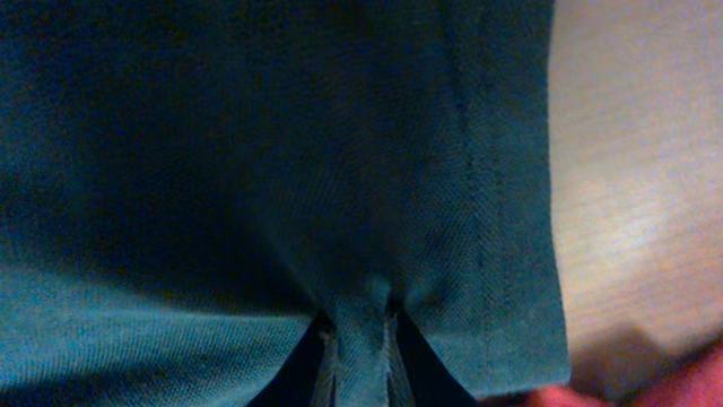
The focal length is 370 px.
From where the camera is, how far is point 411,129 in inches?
2.72

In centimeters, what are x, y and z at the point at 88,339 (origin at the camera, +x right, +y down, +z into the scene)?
(-6.4, 3.3, 8.7)

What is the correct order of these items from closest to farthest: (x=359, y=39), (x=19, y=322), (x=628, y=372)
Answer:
(x=359, y=39), (x=19, y=322), (x=628, y=372)

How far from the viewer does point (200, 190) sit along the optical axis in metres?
0.072

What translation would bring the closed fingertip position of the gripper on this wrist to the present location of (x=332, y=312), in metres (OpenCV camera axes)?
(-0.006, -0.008, -0.006)

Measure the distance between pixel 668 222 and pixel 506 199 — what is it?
0.149 ft

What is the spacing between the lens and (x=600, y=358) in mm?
119

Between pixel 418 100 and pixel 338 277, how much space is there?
0.141 ft

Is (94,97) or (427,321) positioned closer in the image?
(94,97)

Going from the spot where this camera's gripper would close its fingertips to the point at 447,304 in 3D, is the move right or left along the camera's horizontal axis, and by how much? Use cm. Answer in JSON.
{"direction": "right", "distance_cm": 2.2}

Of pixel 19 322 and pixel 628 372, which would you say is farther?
pixel 628 372

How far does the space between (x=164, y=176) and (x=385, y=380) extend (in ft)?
0.256

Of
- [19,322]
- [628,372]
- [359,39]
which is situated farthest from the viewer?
[628,372]

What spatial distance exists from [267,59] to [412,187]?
0.036 metres

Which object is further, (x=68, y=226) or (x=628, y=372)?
(x=628, y=372)

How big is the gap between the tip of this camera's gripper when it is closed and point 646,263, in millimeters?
79

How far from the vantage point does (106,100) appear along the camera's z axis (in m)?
0.062

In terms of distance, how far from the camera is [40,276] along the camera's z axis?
3.00 inches

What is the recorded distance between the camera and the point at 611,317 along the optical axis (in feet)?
0.351

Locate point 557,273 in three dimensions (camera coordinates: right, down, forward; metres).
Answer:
(0.051, 0.018, 0.092)

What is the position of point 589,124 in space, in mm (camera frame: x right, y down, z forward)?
(46, -15, 72)

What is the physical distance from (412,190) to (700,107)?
0.059 m

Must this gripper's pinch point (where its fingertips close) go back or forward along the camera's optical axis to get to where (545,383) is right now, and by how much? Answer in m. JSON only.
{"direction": "forward", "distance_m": 0.018}

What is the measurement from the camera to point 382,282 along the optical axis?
0.279 feet

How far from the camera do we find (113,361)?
0.091 m

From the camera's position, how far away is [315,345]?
71 millimetres
